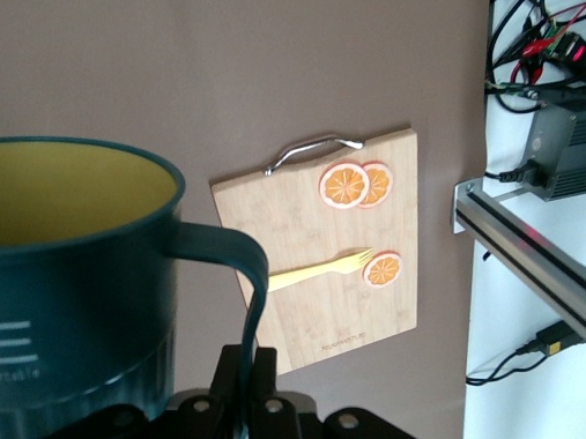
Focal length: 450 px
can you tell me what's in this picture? a dark teal mug is close to the camera by a black gripper, with a wooden board holding a yellow fork and orange slices behind it, and some cables and electronics off to the right.
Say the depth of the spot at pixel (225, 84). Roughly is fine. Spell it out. Forty-three centimetres
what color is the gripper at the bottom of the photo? black
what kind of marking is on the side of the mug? short pale horizontal lines
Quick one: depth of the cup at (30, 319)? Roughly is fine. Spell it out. Ten centimetres
